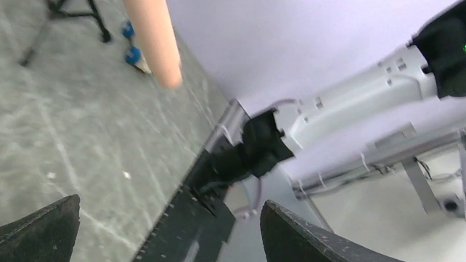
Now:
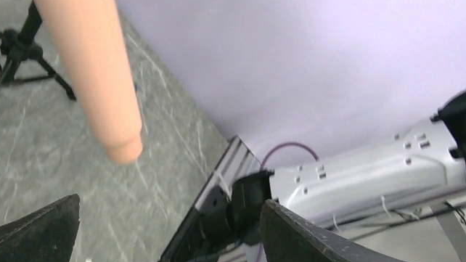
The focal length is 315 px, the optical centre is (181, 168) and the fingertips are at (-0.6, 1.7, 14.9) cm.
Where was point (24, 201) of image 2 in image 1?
[72, 116]
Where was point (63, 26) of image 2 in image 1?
out of view
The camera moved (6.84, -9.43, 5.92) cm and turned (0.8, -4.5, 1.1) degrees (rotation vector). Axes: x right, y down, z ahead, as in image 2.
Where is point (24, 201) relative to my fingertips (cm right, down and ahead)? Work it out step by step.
In image 1: (72, 116)
Lens distortion: small
Corrected for the turn = (72, 116) rotated by (-0.8, 4.5, -1.1) degrees = (98, 123)
Parallax in y = 123 - 201 = -78 px
Pixels from centre = 123 - 168 = -45 px
Depth = (focal length * move down - pixels from centre * move ahead) / parallax = (315 * (-9.43) - (-45) * 5.92) / (-78) = (-2970.45 - (-266.4)) / (-78) = -2704.05 / (-78) = 34.7 cm
Right of the camera ~ -17.5 cm
Down from the camera ~ 3.7 cm
From the fingertips = (right, down, depth) - fingertips = (-17.5, 3.7, 34.7) - (-0.6, 1.7, 14.9) = (-16.9, 2.0, 19.8) cm
Between the fingers? no
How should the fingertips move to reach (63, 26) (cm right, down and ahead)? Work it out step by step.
In image 1: out of view, so can't triangulate
Depth ~ 13.1 cm
Right of the camera = (x - centre x) * depth / focal length = (63 - 181) * 13.1 / 315 = -4.9 cm
Down from the camera = (y - centre y) * depth / focal length = (26 - 168) * 13.1 / 315 = -5.9 cm
From the fingertips = (right, down, depth) - fingertips = (-4.9, -5.9, 13.1) - (-0.6, 1.7, 14.9) = (-4.3, -7.6, -1.8) cm
Between the fingers? no
